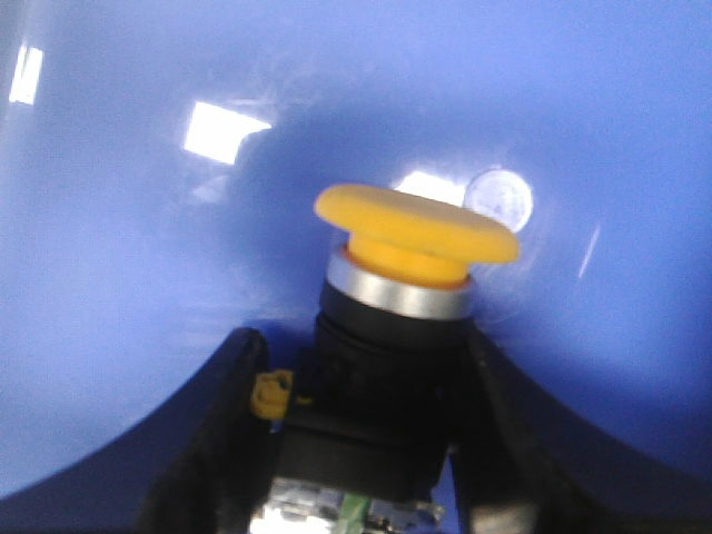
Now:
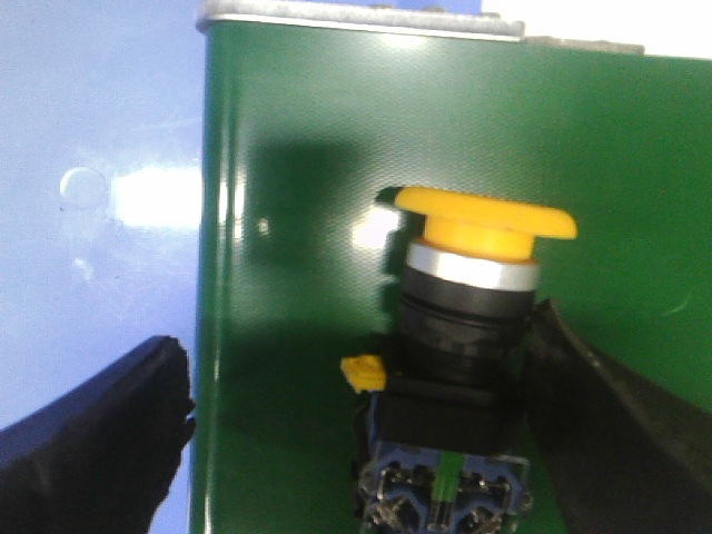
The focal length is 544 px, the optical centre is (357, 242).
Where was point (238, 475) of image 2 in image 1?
out of view
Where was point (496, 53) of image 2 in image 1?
out of view
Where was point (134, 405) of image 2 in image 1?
on the gripper
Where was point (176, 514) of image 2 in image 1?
out of view
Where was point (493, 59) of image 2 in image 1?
out of view
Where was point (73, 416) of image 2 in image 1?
on the gripper
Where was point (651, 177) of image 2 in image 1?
out of view
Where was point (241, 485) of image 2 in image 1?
out of view
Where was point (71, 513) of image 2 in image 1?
on the gripper
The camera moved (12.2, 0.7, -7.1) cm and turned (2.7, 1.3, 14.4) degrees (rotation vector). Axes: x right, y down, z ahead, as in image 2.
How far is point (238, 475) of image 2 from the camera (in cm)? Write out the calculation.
Match in image 1: out of view, so can't triangulate
Depth by eye ~ 14.4 cm
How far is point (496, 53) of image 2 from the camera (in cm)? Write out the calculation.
Match in image 1: out of view, so can't triangulate
Depth by eye ~ 14.0 cm
